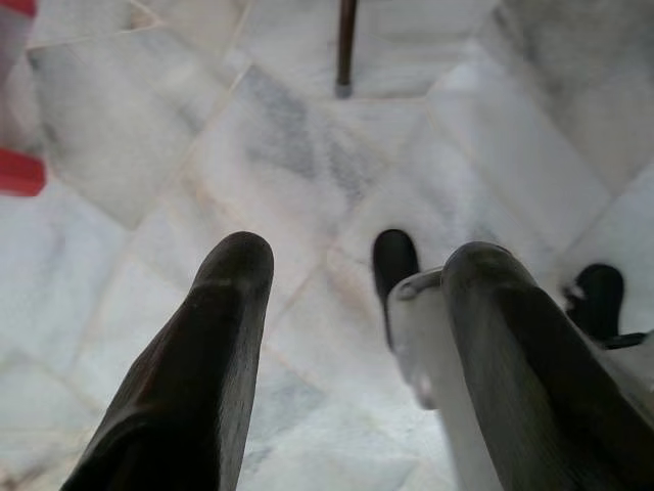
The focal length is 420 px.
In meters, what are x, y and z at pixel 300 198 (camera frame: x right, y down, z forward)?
(-0.045, -0.069, 0.644)

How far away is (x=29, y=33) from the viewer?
670mm

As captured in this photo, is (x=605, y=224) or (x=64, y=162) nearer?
(x=605, y=224)

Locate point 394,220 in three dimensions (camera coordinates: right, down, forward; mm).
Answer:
(98, -35, 634)

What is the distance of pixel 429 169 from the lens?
0.625 meters

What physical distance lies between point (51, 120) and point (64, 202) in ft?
0.439

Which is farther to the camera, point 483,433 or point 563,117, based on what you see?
point 563,117

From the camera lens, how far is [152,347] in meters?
0.065

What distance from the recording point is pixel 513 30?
605 millimetres

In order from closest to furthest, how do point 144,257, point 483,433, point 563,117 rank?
point 483,433 < point 563,117 < point 144,257

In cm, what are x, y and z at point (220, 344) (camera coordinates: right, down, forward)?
(-1.7, 1.5, 6.3)

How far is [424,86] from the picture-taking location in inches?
24.33

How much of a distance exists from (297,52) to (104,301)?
0.506m

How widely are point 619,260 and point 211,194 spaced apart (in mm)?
625

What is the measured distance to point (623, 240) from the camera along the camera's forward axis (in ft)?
1.994

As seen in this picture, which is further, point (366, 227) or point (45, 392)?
point (45, 392)

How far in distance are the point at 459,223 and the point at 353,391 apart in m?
0.308

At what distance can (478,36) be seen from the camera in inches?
23.98

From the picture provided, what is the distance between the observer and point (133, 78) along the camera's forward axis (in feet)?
2.158

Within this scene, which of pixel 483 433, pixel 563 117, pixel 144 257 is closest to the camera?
pixel 483 433

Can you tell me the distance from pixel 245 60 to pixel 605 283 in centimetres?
62.8

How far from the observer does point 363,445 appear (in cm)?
66.0

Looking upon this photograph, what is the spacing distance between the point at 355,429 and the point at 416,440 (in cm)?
9.7
